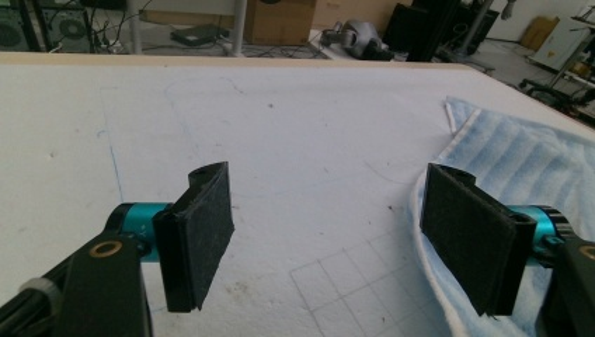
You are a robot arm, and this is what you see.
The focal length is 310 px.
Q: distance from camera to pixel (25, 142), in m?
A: 0.197
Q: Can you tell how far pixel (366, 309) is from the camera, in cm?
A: 16.1
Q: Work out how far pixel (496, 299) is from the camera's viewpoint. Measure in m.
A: 0.071
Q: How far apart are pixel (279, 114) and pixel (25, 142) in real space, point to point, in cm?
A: 19.3
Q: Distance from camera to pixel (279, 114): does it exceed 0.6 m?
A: No.
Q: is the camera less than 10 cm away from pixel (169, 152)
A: No.
